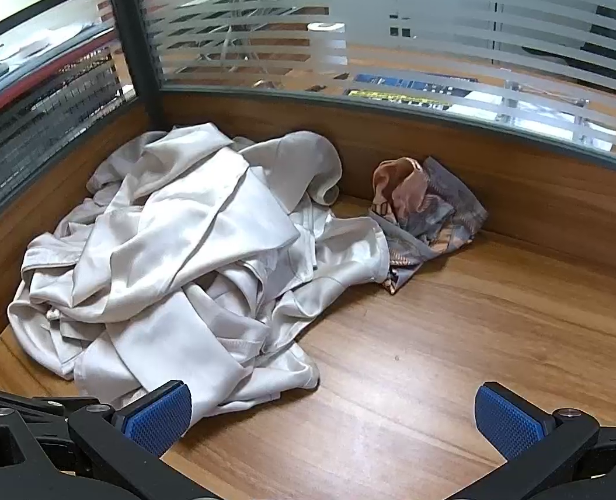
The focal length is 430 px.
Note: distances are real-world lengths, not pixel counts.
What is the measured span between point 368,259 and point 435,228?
9.1cm

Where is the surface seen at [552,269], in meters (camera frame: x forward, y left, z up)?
(0.453, -0.286, -0.020)

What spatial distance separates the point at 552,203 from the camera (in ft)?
1.432

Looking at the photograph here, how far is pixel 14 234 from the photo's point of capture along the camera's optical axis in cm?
52.2

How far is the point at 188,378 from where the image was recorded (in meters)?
0.393

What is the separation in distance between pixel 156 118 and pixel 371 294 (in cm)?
47.0

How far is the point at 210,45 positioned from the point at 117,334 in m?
0.408

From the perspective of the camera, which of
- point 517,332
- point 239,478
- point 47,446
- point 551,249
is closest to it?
point 47,446

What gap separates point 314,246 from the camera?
0.522m

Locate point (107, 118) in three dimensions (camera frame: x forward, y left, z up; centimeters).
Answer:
(61.0, 31.5, 20.8)

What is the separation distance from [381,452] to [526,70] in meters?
0.387

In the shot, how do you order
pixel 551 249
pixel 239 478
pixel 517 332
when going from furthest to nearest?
pixel 551 249 > pixel 517 332 > pixel 239 478

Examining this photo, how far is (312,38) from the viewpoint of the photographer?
1.574 ft

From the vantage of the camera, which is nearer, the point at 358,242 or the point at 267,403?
the point at 267,403

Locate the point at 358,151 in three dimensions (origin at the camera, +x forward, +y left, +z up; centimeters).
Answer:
(54.3, -6.3, 12.6)

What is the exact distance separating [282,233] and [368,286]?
0.111 metres

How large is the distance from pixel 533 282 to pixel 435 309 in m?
0.124

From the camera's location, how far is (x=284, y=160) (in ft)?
1.834

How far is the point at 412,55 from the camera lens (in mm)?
428

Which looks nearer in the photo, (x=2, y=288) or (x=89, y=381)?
(x=89, y=381)

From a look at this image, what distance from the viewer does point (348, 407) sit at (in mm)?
378

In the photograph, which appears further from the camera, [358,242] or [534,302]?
[358,242]

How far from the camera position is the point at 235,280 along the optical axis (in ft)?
1.397
